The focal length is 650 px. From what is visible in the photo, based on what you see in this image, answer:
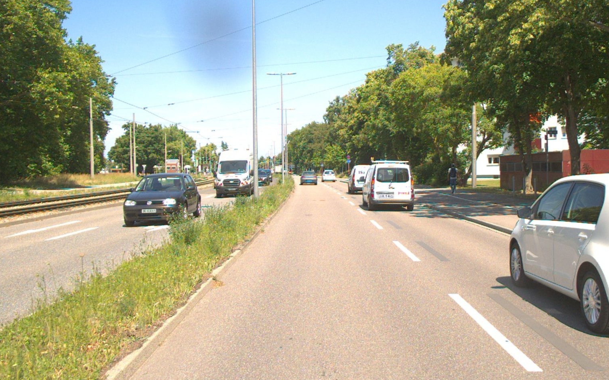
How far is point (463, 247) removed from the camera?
12923 millimetres

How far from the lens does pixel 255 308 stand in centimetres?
735

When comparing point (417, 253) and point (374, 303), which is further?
point (417, 253)

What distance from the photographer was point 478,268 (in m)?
10.0

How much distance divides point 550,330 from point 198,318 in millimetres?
3559

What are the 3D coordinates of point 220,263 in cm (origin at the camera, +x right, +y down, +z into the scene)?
(-126, 105, 987)

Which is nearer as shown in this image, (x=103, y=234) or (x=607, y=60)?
(x=103, y=234)

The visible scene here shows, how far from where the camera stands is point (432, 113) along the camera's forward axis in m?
44.5

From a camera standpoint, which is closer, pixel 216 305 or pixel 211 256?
pixel 216 305

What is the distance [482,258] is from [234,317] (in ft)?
18.6

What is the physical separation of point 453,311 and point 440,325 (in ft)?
2.49

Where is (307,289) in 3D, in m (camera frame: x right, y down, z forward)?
(0.04, 1.23, 8.44)

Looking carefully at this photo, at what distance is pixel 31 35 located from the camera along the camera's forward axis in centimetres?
5138

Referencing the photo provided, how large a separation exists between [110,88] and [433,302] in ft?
254

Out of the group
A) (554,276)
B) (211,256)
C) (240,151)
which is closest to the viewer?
(554,276)

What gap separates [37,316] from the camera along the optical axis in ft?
21.5

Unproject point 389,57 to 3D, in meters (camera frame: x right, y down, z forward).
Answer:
(8.53, -12.69, 64.32)

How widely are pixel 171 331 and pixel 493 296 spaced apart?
3984 millimetres

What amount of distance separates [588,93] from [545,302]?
19154 mm

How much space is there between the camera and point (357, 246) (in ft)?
43.2

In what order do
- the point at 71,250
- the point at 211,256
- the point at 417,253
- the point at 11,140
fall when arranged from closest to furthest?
the point at 211,256 → the point at 417,253 → the point at 71,250 → the point at 11,140

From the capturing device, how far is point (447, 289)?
329 inches

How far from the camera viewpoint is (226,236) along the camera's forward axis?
11783 millimetres
